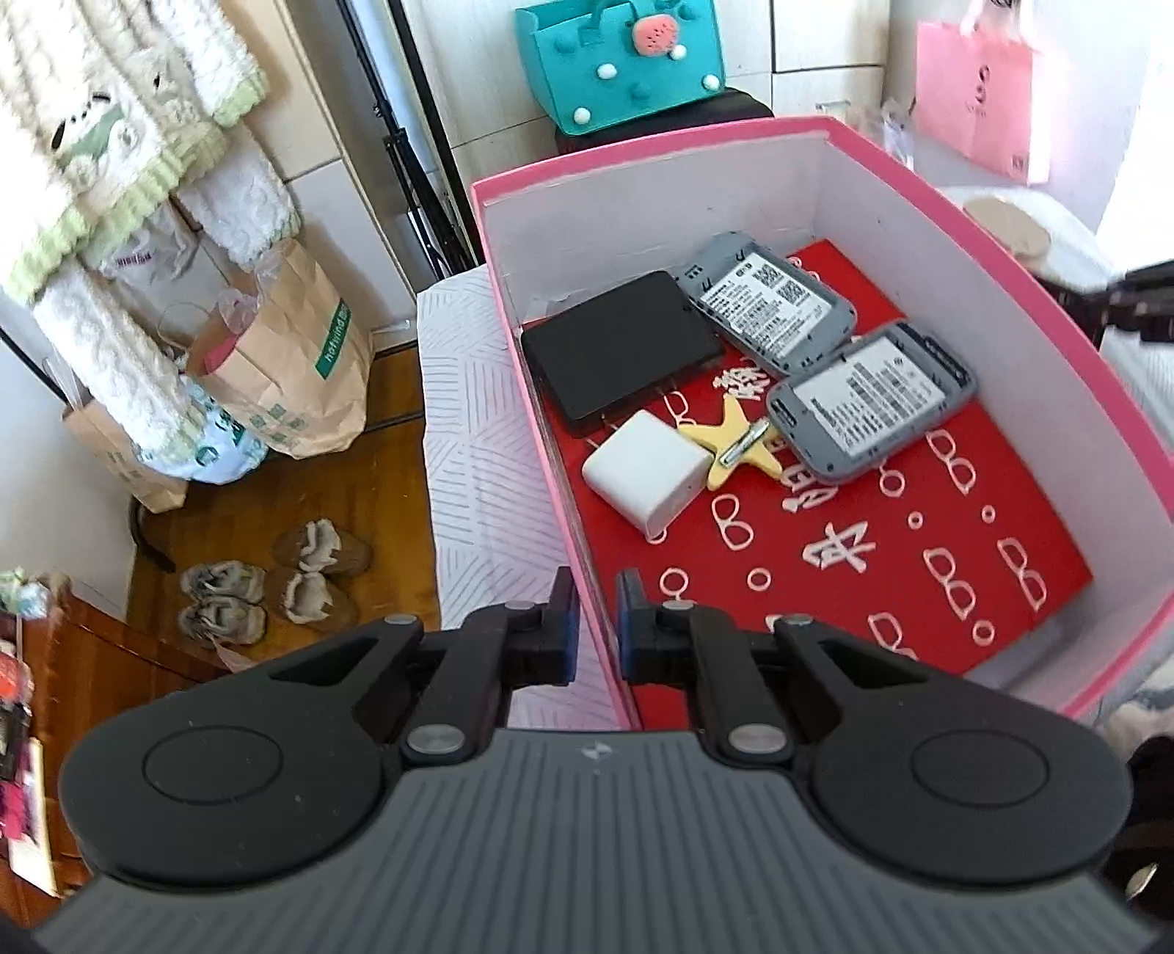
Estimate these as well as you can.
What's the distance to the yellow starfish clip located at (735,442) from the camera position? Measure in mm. 235 mm
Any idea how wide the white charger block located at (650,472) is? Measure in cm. 4.5 cm
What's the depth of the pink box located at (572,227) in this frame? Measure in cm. 26.8 cm
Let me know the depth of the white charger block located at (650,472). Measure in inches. 8.9 in
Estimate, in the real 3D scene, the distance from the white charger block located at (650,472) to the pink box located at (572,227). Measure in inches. 5.4 in
